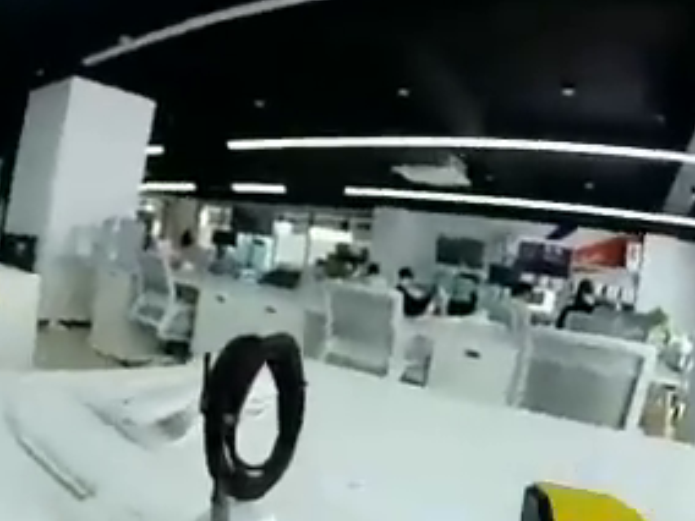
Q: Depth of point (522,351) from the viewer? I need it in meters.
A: It's roughly 1.515 meters from the lens.
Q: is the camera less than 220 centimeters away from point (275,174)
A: No.
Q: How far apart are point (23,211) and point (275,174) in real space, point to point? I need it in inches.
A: About 100.1 inches.
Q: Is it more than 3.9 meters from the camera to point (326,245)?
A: Yes.
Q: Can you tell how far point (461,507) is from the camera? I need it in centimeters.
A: Estimated at 48.1 centimeters.
